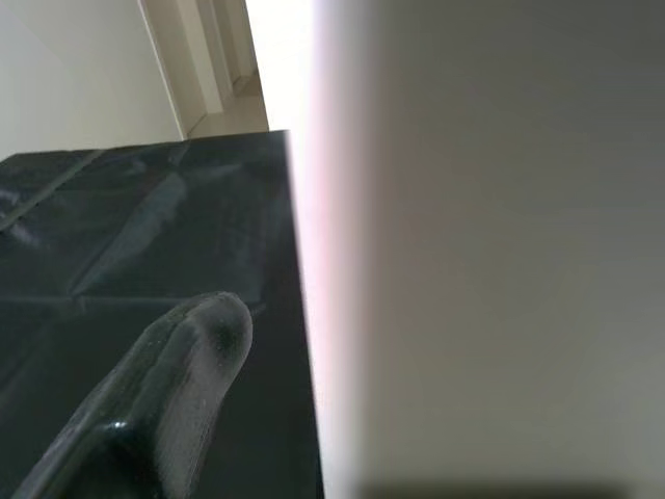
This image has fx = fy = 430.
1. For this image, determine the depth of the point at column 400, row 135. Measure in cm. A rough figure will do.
roughly 7 centimeters
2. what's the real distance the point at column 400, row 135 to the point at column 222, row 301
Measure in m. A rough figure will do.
roughly 0.04 meters
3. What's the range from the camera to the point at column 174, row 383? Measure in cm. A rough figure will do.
roughly 7 centimeters
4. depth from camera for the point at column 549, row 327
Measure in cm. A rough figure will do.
roughly 7 centimeters
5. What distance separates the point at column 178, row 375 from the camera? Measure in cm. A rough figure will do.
roughly 7 centimeters
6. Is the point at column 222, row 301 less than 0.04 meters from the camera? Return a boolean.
false
